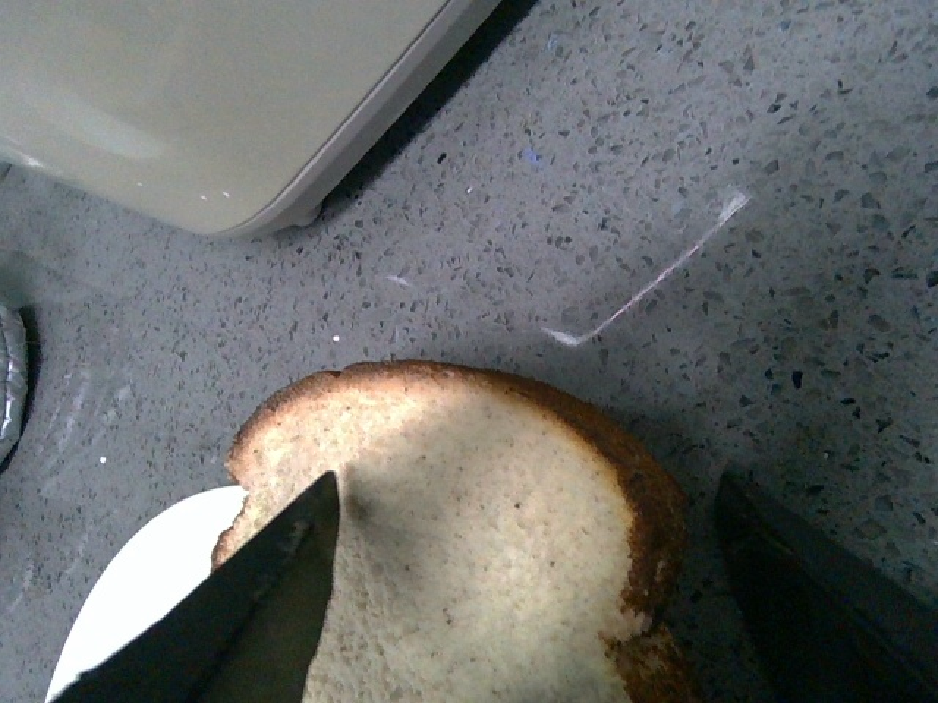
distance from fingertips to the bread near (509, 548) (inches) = 0.6
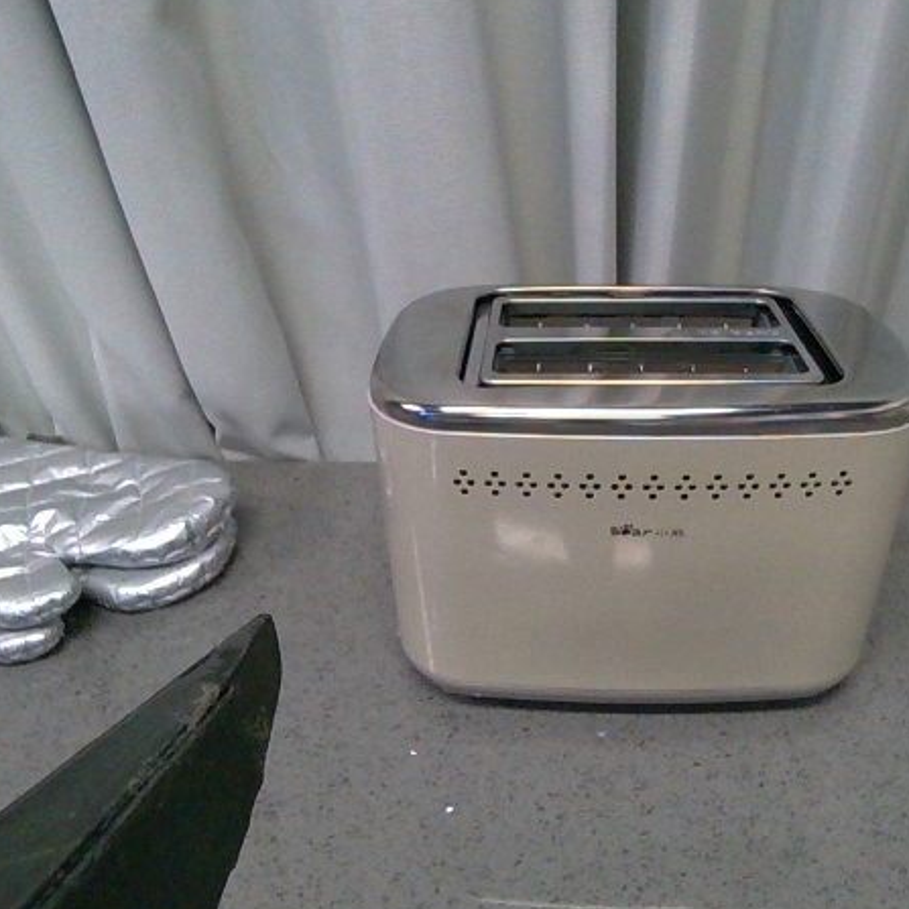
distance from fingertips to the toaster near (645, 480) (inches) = 9.5
